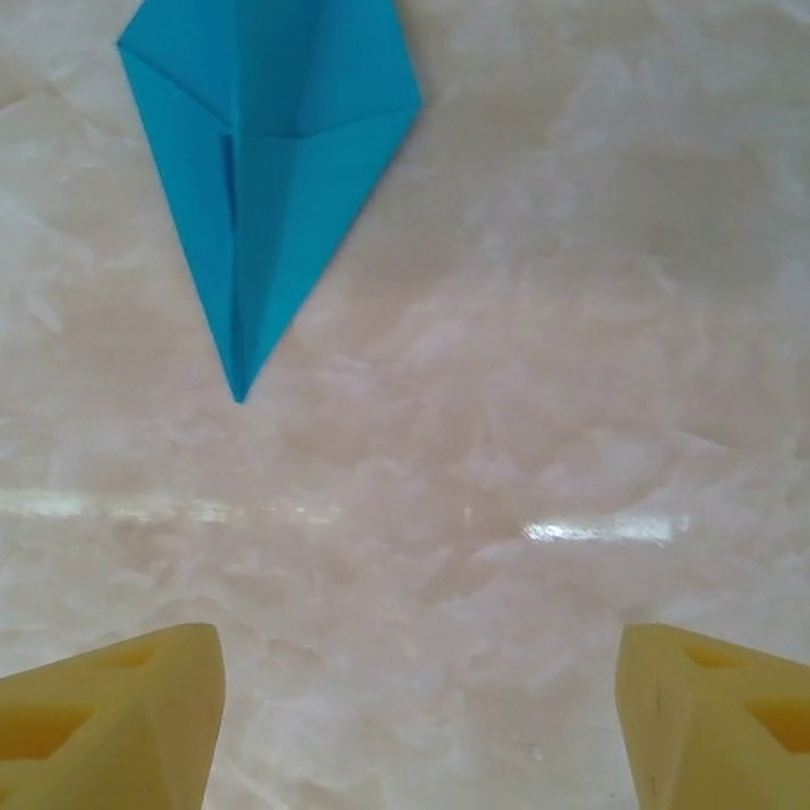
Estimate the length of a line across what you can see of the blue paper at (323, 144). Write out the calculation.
Real size: about 10.1 cm
Opposite edges: (165, 195), (417, 115)
Apparent size = sqrt((417 - 165)^2 + (195 - 115)^2) = 264 px
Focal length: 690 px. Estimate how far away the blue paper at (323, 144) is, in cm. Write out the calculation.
Distance = focal length * real size / apparent size = 690 * 10.1 / 264 = 26.4 cm
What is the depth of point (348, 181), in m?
0.265
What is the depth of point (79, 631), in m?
0.247
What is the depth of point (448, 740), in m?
0.244
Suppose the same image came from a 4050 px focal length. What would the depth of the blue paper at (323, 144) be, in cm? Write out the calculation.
Distance = focal length * real size / apparent size = 4050 * 10.1 / 264 = 154.9 cm
